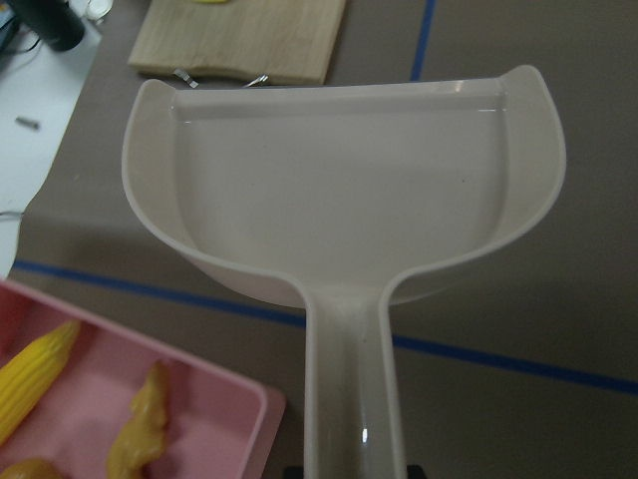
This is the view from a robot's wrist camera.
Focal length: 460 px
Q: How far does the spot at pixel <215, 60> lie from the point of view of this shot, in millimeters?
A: ~529 mm
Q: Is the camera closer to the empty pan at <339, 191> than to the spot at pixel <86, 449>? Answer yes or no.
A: Yes
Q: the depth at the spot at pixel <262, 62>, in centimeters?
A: ~51.8 cm
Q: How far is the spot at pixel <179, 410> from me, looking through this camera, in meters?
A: ~0.427 m
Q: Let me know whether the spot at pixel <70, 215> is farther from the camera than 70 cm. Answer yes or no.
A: No
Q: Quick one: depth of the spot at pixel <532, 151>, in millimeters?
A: ~216 mm
